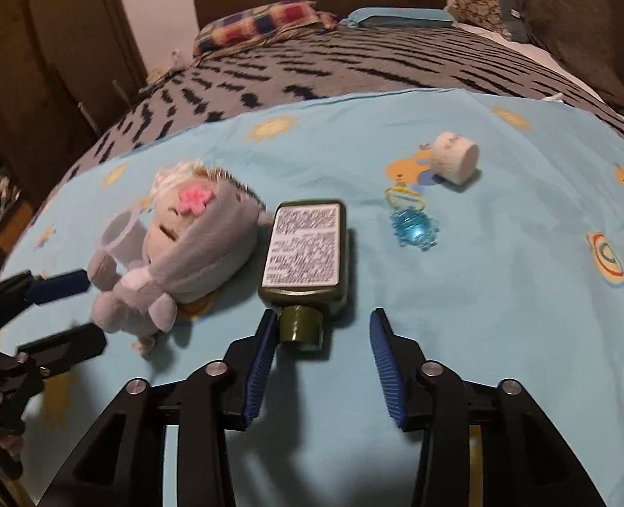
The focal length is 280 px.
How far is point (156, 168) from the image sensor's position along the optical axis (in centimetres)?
31.9

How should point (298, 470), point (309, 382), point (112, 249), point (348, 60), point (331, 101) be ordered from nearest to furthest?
point (298, 470), point (309, 382), point (112, 249), point (331, 101), point (348, 60)

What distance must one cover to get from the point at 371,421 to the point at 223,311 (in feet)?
0.32

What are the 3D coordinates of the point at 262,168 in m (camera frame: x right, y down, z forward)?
(-0.045, -0.077, 0.239)

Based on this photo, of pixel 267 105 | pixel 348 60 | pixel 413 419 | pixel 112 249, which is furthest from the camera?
pixel 348 60

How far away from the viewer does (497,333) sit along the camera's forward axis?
0.10 metres

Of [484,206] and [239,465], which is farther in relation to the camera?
[484,206]

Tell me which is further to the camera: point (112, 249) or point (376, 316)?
point (112, 249)

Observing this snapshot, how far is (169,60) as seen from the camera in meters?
1.35

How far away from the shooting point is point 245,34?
0.96 meters

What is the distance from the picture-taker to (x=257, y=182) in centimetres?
22.4

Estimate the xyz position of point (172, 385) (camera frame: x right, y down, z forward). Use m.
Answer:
(-0.046, 0.043, 0.074)

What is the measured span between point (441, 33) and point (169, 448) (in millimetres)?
1351

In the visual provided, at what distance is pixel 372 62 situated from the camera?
0.45 m

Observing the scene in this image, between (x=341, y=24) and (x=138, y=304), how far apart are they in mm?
1497

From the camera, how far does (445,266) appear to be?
0.14 m

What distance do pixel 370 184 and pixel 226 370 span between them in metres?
0.16

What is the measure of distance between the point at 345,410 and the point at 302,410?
1.9 centimetres

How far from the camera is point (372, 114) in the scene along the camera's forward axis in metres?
0.27

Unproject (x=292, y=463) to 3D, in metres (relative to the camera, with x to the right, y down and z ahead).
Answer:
(-0.009, 0.087, 0.089)

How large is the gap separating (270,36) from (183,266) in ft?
4.29

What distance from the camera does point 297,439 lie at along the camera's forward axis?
96 mm

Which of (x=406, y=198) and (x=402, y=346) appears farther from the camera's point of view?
(x=406, y=198)
